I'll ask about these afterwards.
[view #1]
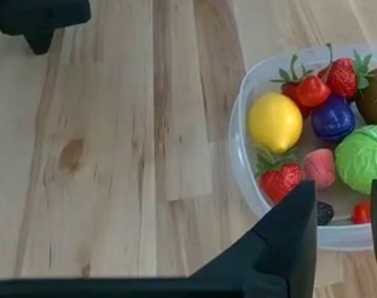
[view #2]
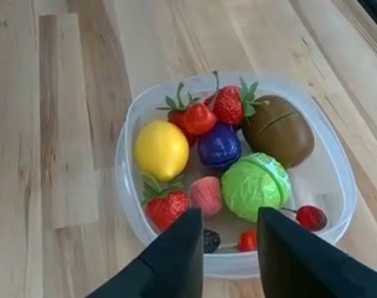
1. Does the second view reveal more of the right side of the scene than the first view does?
yes
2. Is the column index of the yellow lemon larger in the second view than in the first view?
no
